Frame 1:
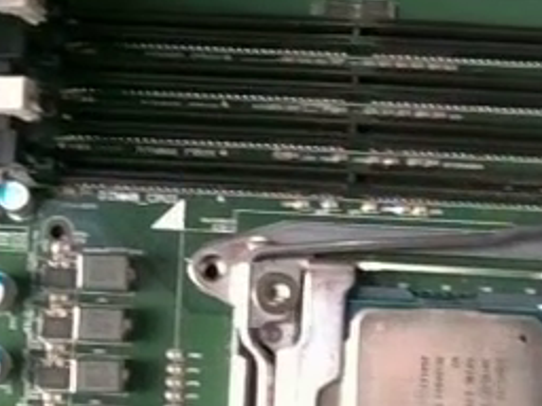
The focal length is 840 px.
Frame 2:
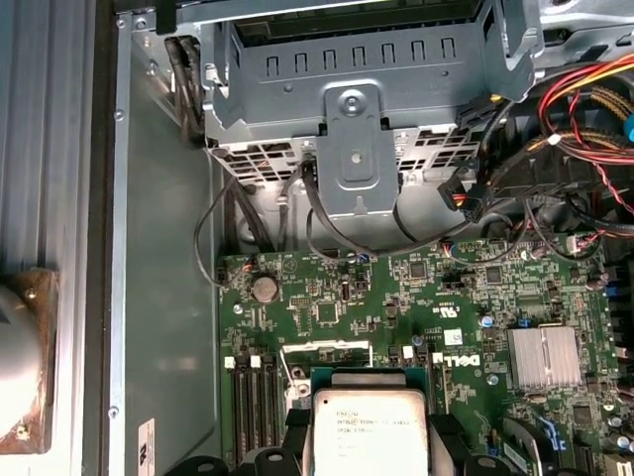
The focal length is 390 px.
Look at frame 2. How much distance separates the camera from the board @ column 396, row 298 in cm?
30.9
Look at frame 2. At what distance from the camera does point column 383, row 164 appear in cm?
24.1
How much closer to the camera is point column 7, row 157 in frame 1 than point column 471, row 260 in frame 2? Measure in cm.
15.5
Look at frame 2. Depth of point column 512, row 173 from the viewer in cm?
23.9
